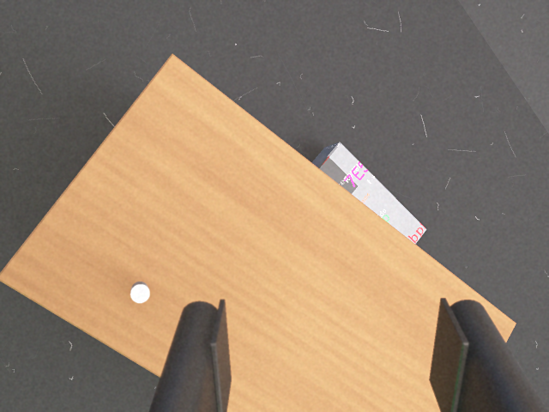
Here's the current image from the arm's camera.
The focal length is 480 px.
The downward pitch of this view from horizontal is 73°.
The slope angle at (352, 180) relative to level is 0°.
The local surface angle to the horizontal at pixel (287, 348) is 0°.
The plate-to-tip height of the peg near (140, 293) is 0.8 centimetres.
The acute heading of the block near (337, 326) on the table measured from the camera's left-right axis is 35°.
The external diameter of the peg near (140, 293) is 0.5 centimetres.
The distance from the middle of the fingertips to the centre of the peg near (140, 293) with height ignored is 3.9 centimetres.
